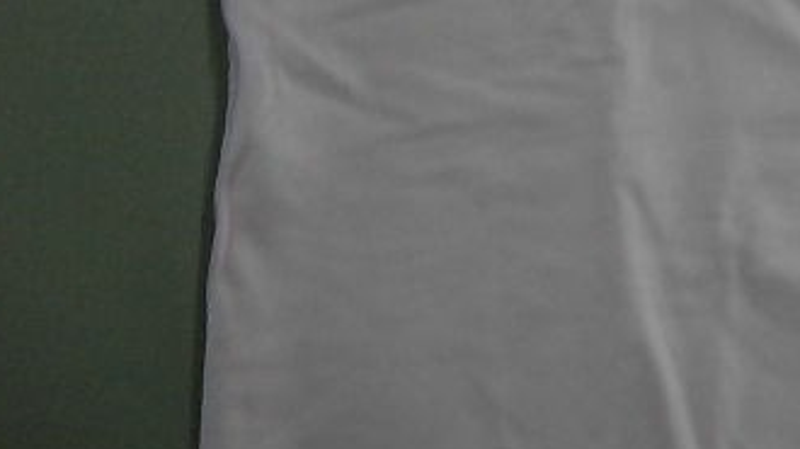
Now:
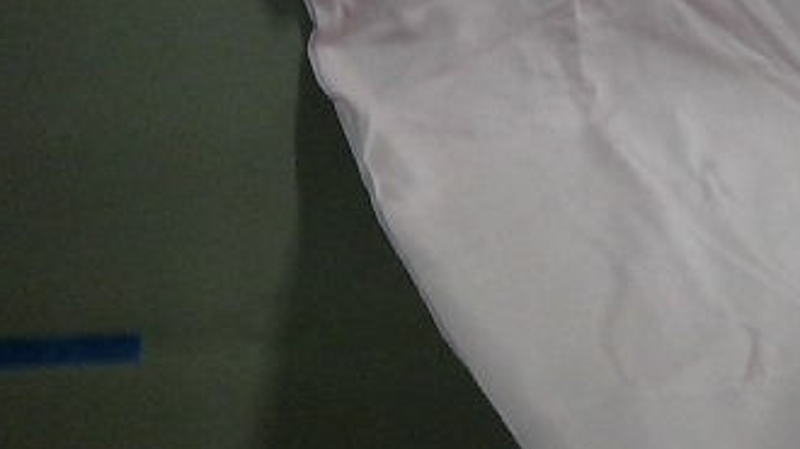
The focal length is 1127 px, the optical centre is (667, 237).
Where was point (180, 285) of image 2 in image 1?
out of view
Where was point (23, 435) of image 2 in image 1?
out of view
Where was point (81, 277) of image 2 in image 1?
out of view
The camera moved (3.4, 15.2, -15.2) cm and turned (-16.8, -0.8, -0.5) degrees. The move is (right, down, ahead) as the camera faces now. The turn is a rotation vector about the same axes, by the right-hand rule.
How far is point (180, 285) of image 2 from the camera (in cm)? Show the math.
Match in image 1: out of view, so can't triangulate
Depth by eye ≈ 41.0 cm
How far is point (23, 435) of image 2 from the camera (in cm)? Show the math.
Match in image 1: out of view, so can't triangulate
Depth by eye ≈ 39.9 cm
